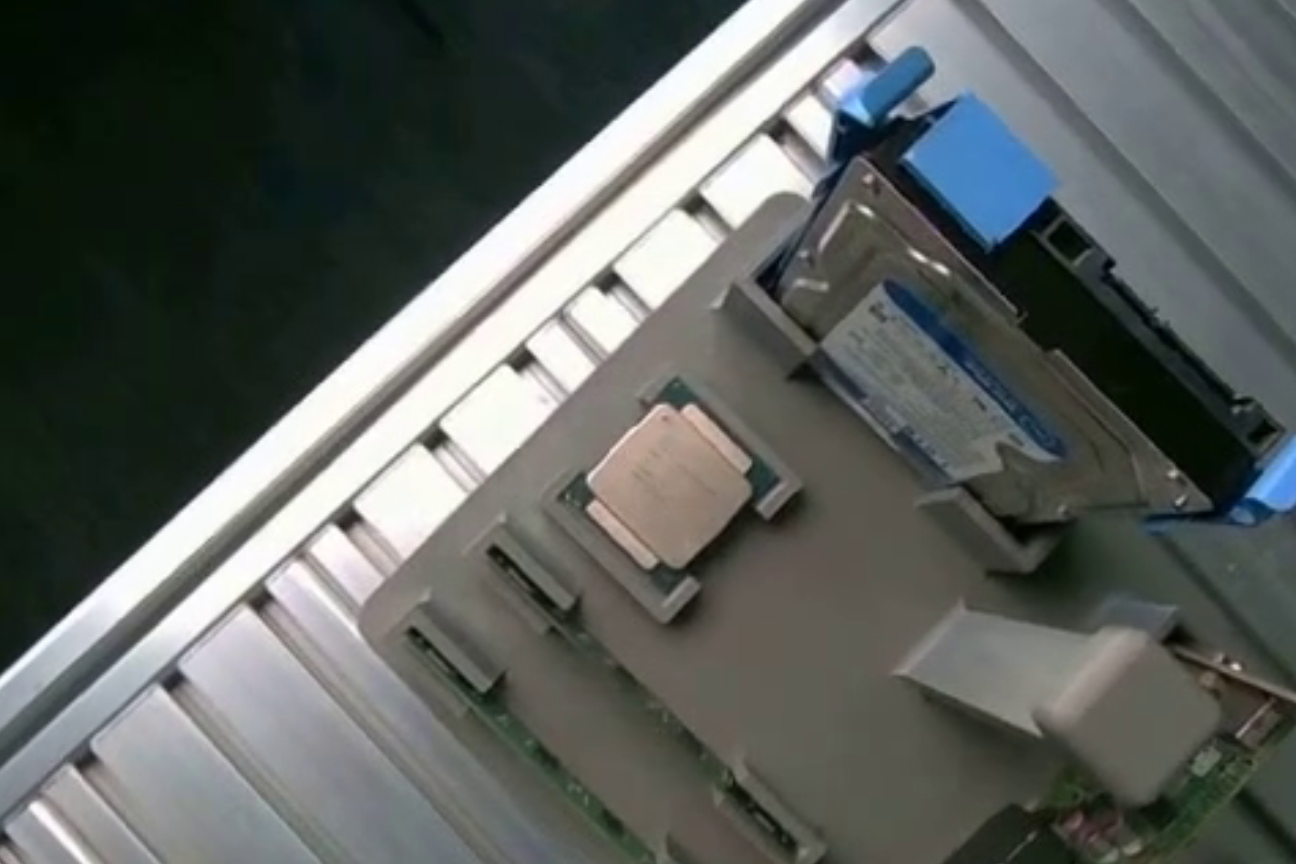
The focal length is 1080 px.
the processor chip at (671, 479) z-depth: 34.5 centimetres.
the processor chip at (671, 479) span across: 4.4 centimetres.
